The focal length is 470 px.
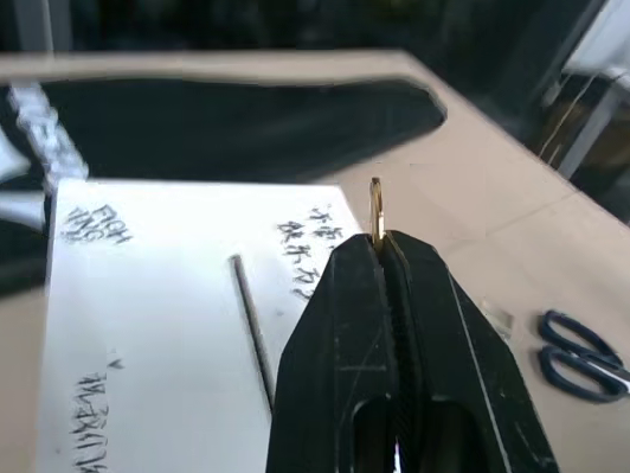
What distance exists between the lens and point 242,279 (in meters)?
0.182

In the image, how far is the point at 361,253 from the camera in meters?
0.085

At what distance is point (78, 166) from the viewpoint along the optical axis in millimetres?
356

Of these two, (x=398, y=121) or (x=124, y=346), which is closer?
(x=124, y=346)

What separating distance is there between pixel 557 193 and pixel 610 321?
0.722 ft

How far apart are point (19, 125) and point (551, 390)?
1.545 feet

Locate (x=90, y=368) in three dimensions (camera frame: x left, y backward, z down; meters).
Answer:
(0.068, -0.145, 0.040)

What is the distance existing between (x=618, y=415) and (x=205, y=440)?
0.378 meters

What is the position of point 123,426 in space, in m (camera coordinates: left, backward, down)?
(0.052, -0.130, 0.051)

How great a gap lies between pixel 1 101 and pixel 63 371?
1.087 ft

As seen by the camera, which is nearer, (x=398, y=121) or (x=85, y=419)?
(x=85, y=419)

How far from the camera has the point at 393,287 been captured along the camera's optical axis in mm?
79

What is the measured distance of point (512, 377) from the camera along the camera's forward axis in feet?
0.203

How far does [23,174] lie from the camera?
0.335m

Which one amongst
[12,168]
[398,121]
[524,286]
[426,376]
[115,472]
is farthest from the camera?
[398,121]

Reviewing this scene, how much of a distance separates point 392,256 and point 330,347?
0.089ft

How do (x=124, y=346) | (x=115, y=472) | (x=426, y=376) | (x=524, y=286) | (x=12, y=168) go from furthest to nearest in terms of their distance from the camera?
(x=524, y=286)
(x=12, y=168)
(x=124, y=346)
(x=115, y=472)
(x=426, y=376)

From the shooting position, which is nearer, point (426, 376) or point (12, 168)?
point (426, 376)

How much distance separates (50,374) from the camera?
0.151 meters

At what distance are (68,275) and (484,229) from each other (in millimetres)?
435

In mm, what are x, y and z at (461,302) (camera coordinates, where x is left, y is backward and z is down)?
(-22, -72, 10)

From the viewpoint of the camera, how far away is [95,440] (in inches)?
5.05

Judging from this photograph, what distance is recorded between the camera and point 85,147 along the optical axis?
373 millimetres
